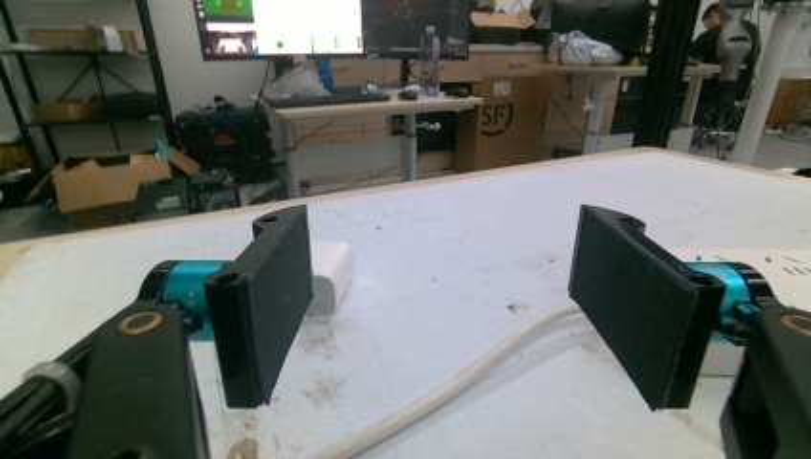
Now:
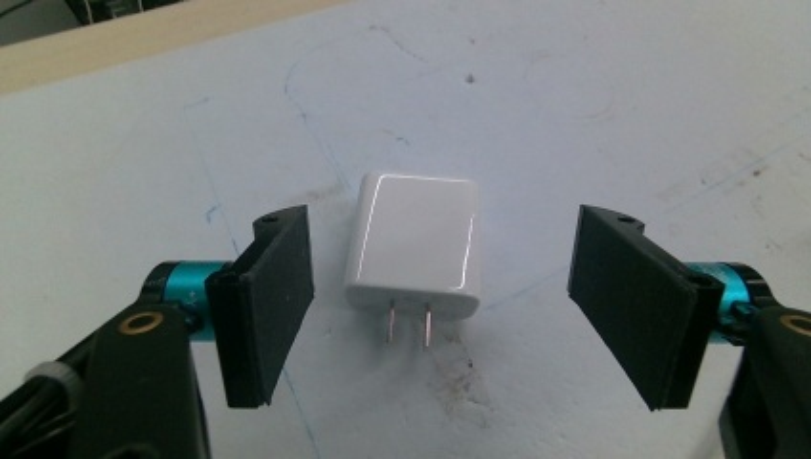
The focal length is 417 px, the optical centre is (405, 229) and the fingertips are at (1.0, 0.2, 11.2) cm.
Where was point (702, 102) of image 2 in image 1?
[524, 234]
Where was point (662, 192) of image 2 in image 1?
[486, 268]
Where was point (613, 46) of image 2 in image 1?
[473, 215]
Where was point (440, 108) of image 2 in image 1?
[355, 238]
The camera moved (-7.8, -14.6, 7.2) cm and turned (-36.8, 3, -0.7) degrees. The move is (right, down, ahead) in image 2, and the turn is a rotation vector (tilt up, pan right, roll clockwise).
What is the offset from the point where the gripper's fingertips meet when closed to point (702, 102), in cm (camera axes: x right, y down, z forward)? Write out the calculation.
In image 1: (524, 234)
Lens distortion: small
With the camera's turn undone = (524, 234) rotated by (36.8, -3, 0.7) degrees = (527, -71)
Disparity in x = 527 − 702 = -175 px
Pixels from centre = 527 − 405 = 122 px
Depth = (focal length × move right − pixels from centre × move ahead) / disparity = (417 × (-7.8) − 122 × 7.2) / (-175) = (-3252.6 − 878.4) / (-175) = -4131 / (-175) = 23.6 cm
Right of the camera ≈ 17.0 cm
Down from the camera ≈ -7.3 cm
From the fingertips = (right, down, depth) − fingertips = (17.0, -7.3, 23.6) − (1.0, 0.2, 11.2) = (16.0, -7.5, 12.4) cm
Between the fingers? no
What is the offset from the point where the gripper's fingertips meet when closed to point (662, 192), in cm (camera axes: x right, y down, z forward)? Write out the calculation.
In image 1: (486, 268)
Lens distortion: small
With the camera's turn undone = (486, 268) rotated by (36.8, -3, 0.7) degrees = (476, -24)
Disparity in y = -24 − 192 = -216 px
Pixels from centre = -24 − 229 = -253 px
Depth = (focal length × move down − pixels from centre × move ahead) / disparity = (417 × (-14.6) − (-253) × 7.2) / (-216) = (-6088.2 − (-1821.6)) / (-216) = -4266.6 / (-216) = 19.8 cm
Right of the camera = (x − centre x) × depth / focal length = (662 − 405) × 19.8 / 417 = 12.2 cm
Down from the camera = (y − centre y) × depth / focal length = (192 − 229) × 19.8 / 417 = -1.8 cm
From the fingertips = (right, down, depth) − fingertips = (12.2, -1.8, 19.8) − (1.0, 0.2, 11.2) = (11.2, -2.0, 8.6) cm
Between the fingers? no
